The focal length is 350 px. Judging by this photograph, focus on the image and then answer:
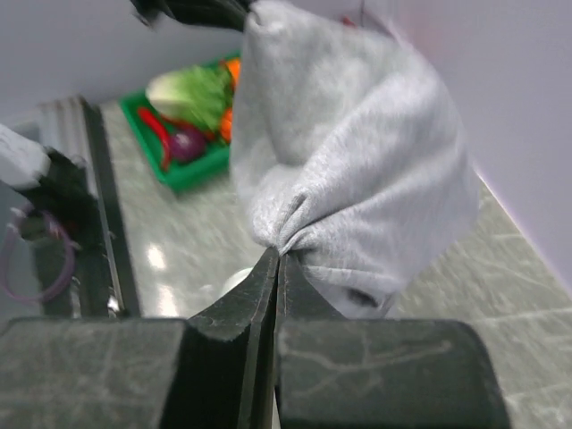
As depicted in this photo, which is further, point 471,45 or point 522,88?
point 471,45

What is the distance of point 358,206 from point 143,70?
0.814 meters

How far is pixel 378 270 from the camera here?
0.168 metres

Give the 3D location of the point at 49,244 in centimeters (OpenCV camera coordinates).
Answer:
(-45.2, 5.9, 64.7)

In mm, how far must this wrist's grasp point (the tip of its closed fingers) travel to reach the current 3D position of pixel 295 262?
24

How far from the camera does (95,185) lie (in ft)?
2.315

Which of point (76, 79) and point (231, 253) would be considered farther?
point (76, 79)

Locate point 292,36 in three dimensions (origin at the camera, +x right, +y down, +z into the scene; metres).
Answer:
(0.000, -0.125, 0.248)

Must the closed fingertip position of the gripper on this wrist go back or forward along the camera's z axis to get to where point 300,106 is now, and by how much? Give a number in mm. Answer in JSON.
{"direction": "forward", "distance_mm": 95}

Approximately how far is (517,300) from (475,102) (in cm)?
37.4

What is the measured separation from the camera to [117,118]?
0.790m

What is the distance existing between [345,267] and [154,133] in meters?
0.714

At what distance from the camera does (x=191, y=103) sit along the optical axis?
2.264 feet

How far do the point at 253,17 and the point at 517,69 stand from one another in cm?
49.9

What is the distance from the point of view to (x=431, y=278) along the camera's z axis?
2.044 ft

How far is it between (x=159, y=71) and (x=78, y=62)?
16.6cm

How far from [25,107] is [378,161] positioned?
90.5 cm

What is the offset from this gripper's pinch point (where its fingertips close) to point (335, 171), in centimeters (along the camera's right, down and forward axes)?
(2.4, -3.7, 0.9)

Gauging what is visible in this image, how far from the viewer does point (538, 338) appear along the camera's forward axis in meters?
0.578

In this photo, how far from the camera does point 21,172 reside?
52.3cm

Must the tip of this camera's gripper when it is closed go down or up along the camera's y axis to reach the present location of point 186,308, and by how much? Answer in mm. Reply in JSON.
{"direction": "down", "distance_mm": 146}

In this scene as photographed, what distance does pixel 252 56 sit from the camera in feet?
0.850

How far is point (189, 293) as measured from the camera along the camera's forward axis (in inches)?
24.09

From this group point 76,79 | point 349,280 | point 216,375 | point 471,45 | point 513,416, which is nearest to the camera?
point 216,375

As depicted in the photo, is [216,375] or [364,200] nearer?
[216,375]

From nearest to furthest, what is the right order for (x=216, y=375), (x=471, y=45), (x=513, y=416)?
(x=216, y=375)
(x=513, y=416)
(x=471, y=45)

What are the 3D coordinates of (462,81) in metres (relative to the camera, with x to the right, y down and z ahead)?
(0.334, -0.258, 0.687)
